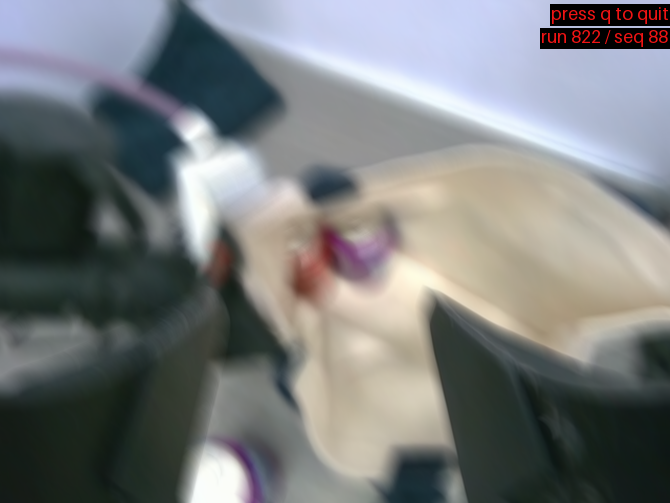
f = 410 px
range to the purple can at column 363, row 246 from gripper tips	229 mm.
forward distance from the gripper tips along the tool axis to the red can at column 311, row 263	168 mm.
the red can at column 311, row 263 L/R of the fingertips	Left.
